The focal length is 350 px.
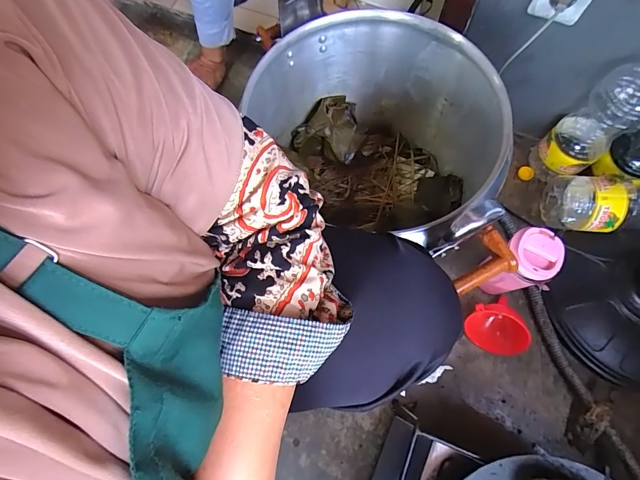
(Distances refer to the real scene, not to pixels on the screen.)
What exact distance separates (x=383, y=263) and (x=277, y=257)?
102 mm

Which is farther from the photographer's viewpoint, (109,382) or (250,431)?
(250,431)

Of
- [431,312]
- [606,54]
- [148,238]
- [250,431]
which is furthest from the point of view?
[606,54]

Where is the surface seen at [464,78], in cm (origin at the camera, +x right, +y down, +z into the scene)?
(22.4, -25.0, 54.7)

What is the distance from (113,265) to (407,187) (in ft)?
2.11

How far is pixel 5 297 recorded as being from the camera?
137mm

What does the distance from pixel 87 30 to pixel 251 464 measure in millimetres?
260

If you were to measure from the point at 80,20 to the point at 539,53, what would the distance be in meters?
0.76

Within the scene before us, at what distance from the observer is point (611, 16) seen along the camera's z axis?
1.851 feet

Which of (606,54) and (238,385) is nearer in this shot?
(238,385)

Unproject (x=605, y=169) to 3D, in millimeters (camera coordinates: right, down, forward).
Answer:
(581, -144, 718)

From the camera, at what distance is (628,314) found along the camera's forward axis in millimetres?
672

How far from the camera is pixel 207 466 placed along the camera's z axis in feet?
0.75

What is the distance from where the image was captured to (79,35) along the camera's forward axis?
15.6 centimetres

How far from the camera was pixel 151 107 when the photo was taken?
18.5 centimetres

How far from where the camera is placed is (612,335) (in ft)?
2.20

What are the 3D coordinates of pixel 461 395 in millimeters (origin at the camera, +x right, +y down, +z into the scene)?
(270, 296, 674)

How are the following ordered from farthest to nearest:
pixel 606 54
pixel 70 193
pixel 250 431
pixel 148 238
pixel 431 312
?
pixel 606 54
pixel 431 312
pixel 250 431
pixel 148 238
pixel 70 193

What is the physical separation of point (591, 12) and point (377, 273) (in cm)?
60.7

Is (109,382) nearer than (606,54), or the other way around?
(109,382)

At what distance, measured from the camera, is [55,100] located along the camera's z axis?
0.14m

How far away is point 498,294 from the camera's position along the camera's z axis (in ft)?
2.40

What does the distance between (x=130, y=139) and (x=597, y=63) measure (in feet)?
2.63
